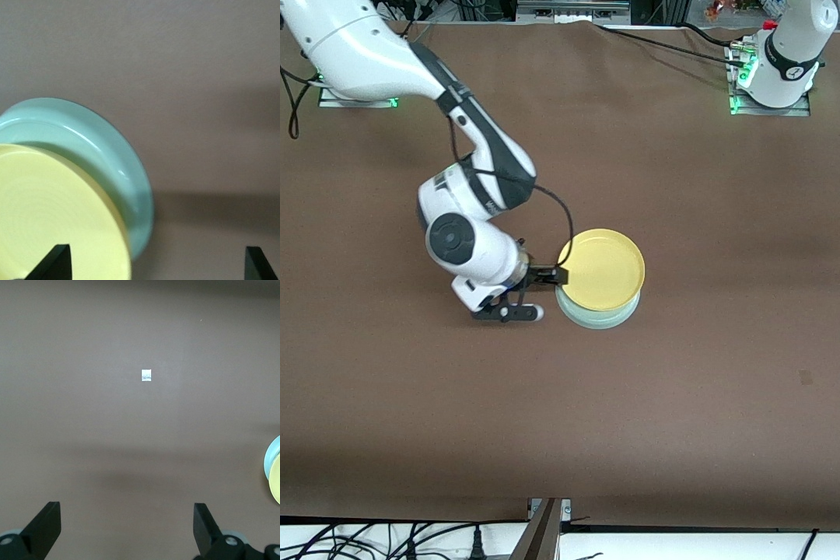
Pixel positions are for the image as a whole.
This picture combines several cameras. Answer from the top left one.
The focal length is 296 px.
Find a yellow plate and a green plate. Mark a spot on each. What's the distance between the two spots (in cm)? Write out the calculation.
Yellow plate: at (27, 229), depth ≈ 27.5 cm
Green plate: at (114, 163), depth ≈ 23.0 cm
Difference across the image ≈ 11.2 cm
Depth difference = 27.5 - 23.0 = 4.5 cm
Straight-line distance = √(difference across the image² + depth difference²) = √(11.2² + 4.5²) = 12.1 cm
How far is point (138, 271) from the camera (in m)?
0.27
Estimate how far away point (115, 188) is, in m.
0.23
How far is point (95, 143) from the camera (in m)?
0.23
